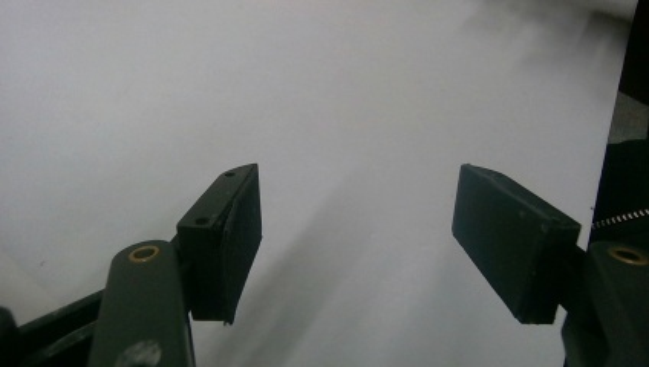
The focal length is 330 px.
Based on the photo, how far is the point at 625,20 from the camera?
0.300m

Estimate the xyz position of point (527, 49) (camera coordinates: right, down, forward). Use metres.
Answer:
(0.157, -0.104, 0.256)

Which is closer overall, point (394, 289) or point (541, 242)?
point (541, 242)

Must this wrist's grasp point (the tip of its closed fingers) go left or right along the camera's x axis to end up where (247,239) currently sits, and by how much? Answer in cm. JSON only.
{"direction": "left", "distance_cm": 3.0}

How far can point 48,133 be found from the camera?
0.509ft

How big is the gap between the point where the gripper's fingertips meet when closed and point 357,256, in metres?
0.040

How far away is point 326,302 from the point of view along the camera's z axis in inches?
5.25

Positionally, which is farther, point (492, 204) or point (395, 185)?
point (395, 185)

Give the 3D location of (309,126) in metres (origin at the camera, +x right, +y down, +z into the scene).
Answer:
(-0.008, -0.031, 0.181)

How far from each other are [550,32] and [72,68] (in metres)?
0.343

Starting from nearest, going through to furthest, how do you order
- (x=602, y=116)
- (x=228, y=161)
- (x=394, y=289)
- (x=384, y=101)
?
(x=394, y=289), (x=228, y=161), (x=384, y=101), (x=602, y=116)

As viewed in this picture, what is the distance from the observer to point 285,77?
0.649 ft

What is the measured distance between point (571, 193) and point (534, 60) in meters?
0.121

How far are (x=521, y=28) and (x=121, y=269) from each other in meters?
0.324

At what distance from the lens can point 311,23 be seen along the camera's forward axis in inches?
9.06

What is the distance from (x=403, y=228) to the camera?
15.6 cm

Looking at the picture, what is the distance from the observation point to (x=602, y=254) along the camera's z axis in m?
0.062

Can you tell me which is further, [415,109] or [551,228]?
[415,109]

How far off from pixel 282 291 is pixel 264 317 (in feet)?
0.039

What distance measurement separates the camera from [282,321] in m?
0.127

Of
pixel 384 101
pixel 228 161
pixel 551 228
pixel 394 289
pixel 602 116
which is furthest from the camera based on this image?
pixel 602 116

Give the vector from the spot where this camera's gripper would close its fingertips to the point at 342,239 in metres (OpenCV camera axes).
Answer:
(-0.002, 0.017, 0.035)

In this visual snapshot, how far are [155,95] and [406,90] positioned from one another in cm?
14.5

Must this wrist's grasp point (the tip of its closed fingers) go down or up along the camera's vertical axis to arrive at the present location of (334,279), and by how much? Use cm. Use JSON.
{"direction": "down", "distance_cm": 3.2}

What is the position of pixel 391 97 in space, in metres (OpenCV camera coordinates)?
(0.041, -0.053, 0.203)

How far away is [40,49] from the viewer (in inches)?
7.13

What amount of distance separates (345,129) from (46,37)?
0.176m
